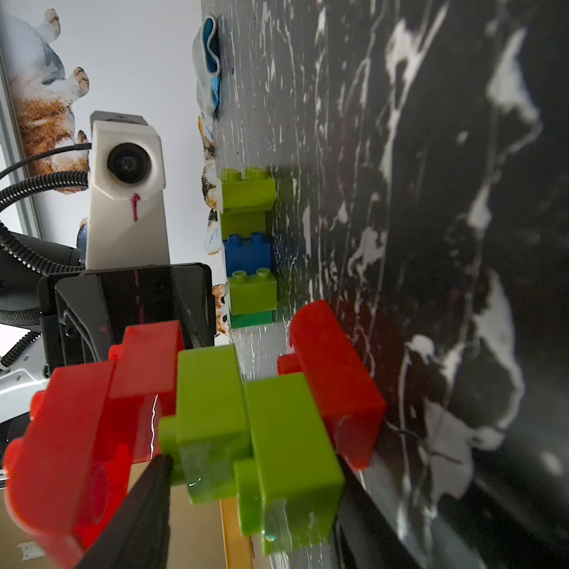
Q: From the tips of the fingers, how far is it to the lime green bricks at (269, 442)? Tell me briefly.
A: The lime green bricks at (269, 442) is located 1.0 inches from the end effector's fingertips.
